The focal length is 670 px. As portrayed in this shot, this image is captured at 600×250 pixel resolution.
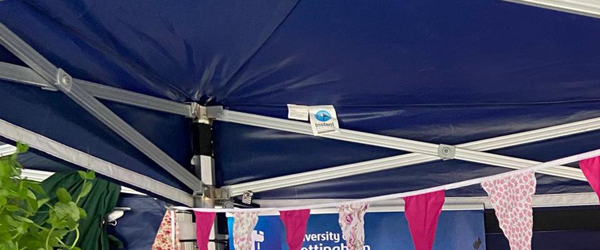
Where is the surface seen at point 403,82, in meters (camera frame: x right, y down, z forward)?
(0.35, -0.14, 2.27)

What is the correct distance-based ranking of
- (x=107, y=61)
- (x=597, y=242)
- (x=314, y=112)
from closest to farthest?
(x=107, y=61) < (x=314, y=112) < (x=597, y=242)

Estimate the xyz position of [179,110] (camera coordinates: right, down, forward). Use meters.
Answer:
(-0.47, -0.06, 2.64)

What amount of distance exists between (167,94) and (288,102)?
453 mm

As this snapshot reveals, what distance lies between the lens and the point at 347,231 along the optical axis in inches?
115

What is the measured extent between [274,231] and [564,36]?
1918 millimetres

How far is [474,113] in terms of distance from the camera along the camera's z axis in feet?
8.39

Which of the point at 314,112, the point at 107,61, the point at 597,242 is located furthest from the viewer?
the point at 597,242

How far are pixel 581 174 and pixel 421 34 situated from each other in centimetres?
145

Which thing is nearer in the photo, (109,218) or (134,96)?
(134,96)

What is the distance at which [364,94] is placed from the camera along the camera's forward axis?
2426 mm

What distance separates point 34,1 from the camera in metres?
1.58

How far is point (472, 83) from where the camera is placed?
2.27 metres

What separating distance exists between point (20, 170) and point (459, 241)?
256 cm

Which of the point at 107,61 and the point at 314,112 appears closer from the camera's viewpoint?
the point at 107,61

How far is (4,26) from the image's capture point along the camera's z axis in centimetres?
170

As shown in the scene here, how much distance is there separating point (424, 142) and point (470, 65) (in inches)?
29.3

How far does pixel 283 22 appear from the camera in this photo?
1.81 m

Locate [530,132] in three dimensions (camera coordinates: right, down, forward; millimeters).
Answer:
(915, 31, 2674)

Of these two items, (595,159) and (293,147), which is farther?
(293,147)

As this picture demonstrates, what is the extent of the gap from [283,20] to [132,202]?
5.06 feet

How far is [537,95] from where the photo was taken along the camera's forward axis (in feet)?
7.87

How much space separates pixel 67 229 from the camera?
1378mm
